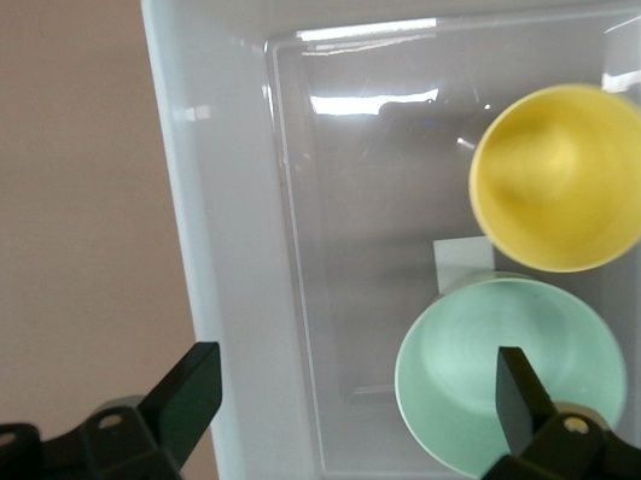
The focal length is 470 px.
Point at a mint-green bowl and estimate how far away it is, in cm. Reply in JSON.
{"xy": [447, 358], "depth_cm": 29.0}
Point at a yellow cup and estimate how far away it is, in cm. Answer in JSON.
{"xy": [570, 169], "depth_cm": 25.7}
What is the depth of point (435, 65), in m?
0.263
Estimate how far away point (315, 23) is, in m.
0.257
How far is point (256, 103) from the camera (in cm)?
26.4
